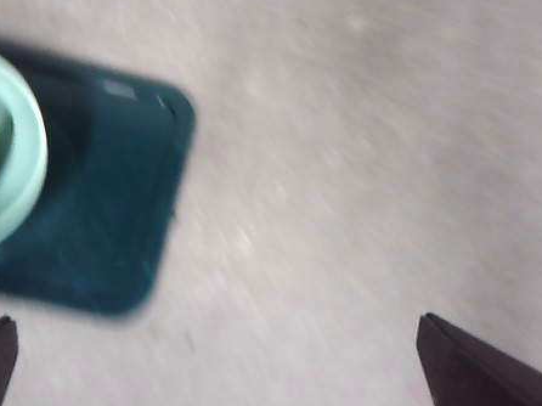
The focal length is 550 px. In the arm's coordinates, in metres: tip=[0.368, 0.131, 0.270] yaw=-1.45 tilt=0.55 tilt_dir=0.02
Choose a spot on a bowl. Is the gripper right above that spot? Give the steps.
Bowl: pixel (24, 173)
Spot straight below the gripper: (193, 309)
Gap right in the picture ≈ -0.100 m
Gap up in the picture ≈ 0.079 m
Picture right, in the arm's axes = (cos(yaw), sin(yaw)) = (cos(-1.45), sin(-1.45)) = (0.121, -0.993)
Picture up, in the arm's axes = (-sin(yaw), cos(yaw)) = (0.993, 0.121)
Move = gap right * picture right + gap up * picture up = -0.100 * (0.121, -0.993) + 0.079 * (0.993, 0.121) = (0.066, 0.109) m
Goal = tip + move = (0.368, 0.131) + (0.066, 0.109) = (0.434, 0.240) m
Length of the move = sqrt(0.066^2 + 0.109^2) = 0.127 m
Lined up (within 0.02 m)? 0.127 >= 0.02, so no
